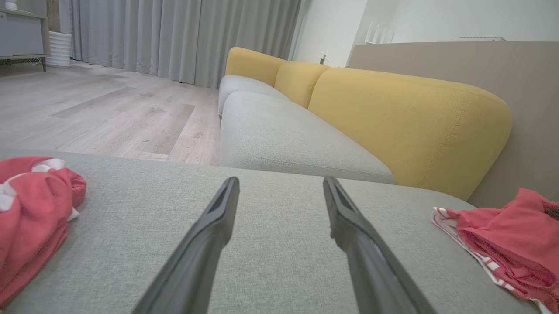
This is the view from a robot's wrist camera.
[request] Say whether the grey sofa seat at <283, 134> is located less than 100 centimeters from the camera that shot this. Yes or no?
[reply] Yes
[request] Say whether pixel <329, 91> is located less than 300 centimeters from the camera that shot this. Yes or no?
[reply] Yes
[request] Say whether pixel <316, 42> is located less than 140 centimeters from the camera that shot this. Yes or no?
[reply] No
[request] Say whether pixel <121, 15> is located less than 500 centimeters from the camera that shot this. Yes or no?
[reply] Yes
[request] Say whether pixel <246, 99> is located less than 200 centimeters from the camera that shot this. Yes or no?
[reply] Yes
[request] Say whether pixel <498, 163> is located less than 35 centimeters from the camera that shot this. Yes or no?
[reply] No
